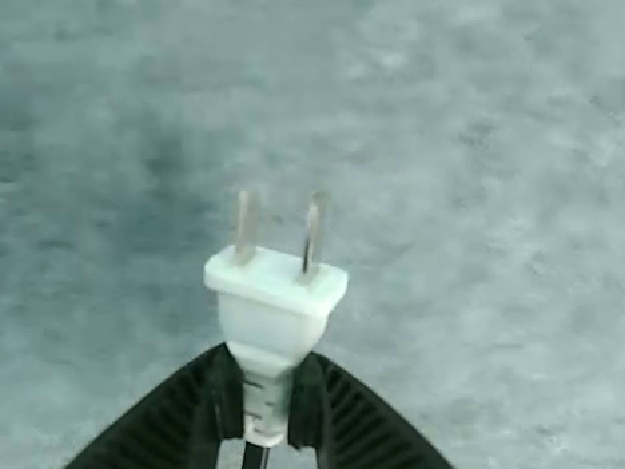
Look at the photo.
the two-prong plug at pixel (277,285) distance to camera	10.1 centimeters
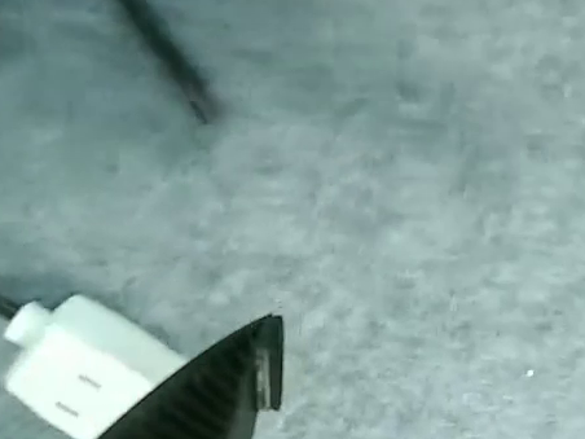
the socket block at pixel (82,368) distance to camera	15.8 centimeters
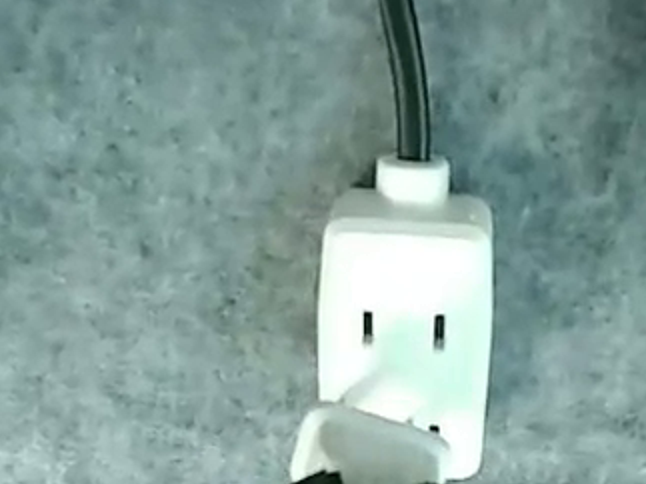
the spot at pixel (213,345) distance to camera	17.6 centimeters
